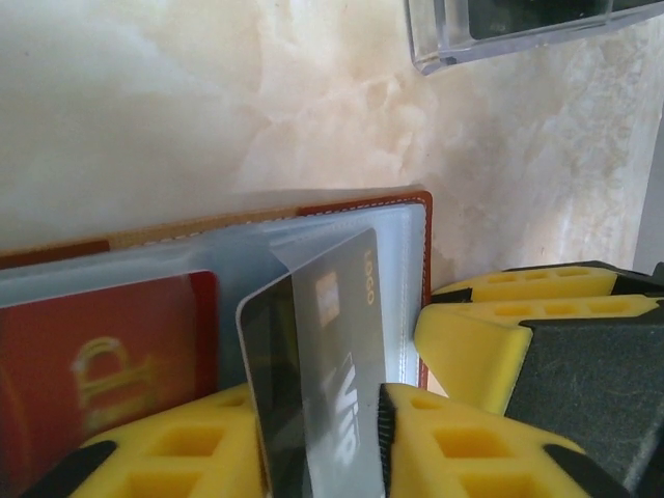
1. In this photo, which way should my eyes move to go from the dark grey card at (322, 333) to the red card at (104, 354), left or right?
left
2. If a sheet were pulled sideways across the picture so it covered the red card at (104, 354) before the dark grey card at (322, 333), which side would it come from, right or left?
left
